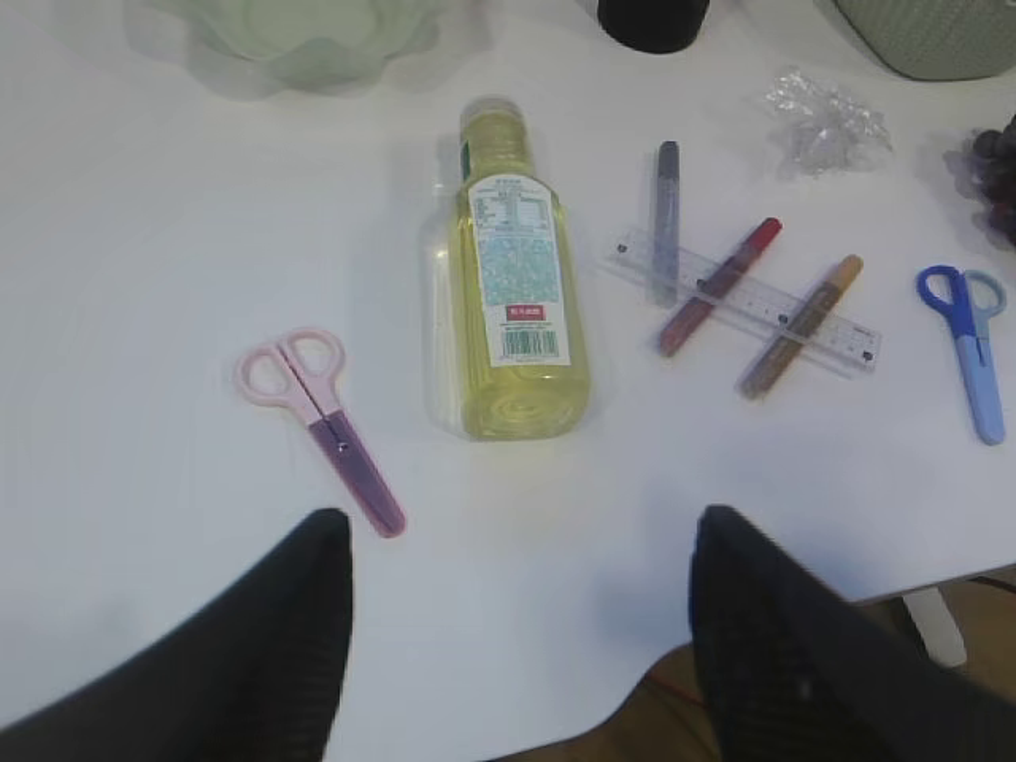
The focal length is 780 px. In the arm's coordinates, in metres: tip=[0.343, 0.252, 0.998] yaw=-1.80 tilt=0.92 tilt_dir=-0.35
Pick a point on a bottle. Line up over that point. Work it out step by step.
Bottle: at (524, 365)
Spot straight below the gripper: (425, 731)
Offset right in the image ≈ 0.031 m
Offset up in the image ≈ 0.143 m
Image right, in the arm's axes = (cos(yaw), sin(yaw)) = (cos(-1.80), sin(-1.80)) = (-0.227, -0.974)
Image up, in the arm's axes = (-sin(yaw), cos(yaw)) = (0.974, -0.227)
Move = offset right × image right + offset up × image up = 0.031 × (-0.227, -0.974) + 0.143 × (0.974, -0.227) = (0.132, -0.063) m
Target = tip + move = (0.343, 0.252) + (0.132, -0.063) = (0.475, 0.189) m
Distance to move = √(0.132² + (-0.063)²) = 0.146 m
Lined up before the move (within 0.02 m)? 0.146 ≥ 0.02, so no
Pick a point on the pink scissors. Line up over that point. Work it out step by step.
Pink scissors: at (308, 396)
Spot straight below the gripper: (425, 731)
Offset right in the image ≈ -0.069 m
Offset up in the image ≈ 0.151 m
Image right, in the arm's axes = (cos(yaw), sin(yaw)) = (cos(-1.80), sin(-1.80)) = (-0.227, -0.974)
Image up, in the arm's axes = (-sin(yaw), cos(yaw)) = (0.974, -0.227)
Move = offset right × image right + offset up × image up = -0.069 × (-0.227, -0.974) + 0.151 × (0.974, -0.227) = (0.163, 0.033) m
Target = tip + move = (0.343, 0.252) + (0.163, 0.033) = (0.506, 0.285) m
Distance to move = √(0.163² + 0.033²) = 0.166 m
Lined up before the move (within 0.02 m)? 0.166 ≥ 0.02, so no
